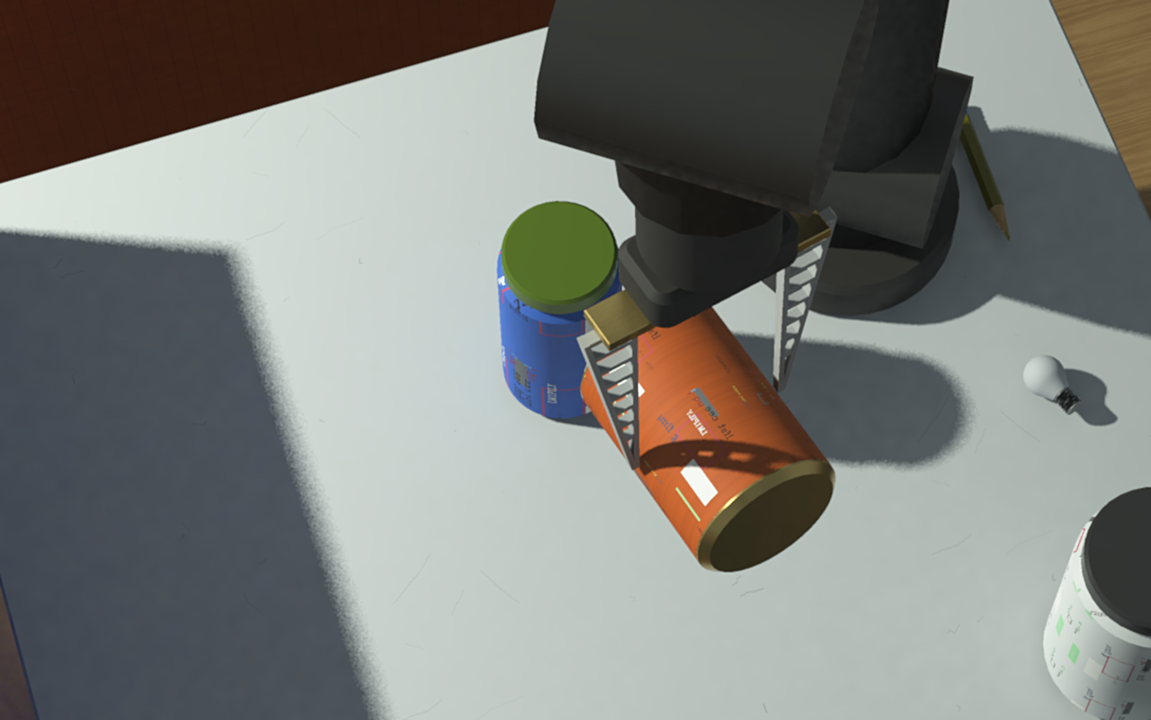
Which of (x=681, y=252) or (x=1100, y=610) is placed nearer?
(x=681, y=252)

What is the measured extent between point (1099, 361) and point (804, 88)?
742 mm

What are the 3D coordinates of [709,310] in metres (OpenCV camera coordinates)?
(0.062, -0.023, 1.484)

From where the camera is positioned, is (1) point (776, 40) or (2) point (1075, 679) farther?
(2) point (1075, 679)

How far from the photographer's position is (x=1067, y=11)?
116.35 inches

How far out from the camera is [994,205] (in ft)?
6.277

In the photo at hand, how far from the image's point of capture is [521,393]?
6.071 ft

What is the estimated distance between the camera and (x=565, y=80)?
1.201 meters

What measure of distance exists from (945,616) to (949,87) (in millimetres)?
297

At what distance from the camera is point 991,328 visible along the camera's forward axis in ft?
6.201

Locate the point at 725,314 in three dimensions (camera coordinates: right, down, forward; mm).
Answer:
(88, -27, 1895)

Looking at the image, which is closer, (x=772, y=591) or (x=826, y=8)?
(x=826, y=8)

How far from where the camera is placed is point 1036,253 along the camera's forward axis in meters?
1.910

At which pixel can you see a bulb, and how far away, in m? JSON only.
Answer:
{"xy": [1050, 382], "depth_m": 1.852}

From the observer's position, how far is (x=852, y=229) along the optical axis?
1.851m

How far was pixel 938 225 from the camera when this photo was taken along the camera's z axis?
6.166 ft

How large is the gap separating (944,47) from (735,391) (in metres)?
0.583

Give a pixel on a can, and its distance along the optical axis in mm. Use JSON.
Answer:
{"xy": [720, 446], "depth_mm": 1431}

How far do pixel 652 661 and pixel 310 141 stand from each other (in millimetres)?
388
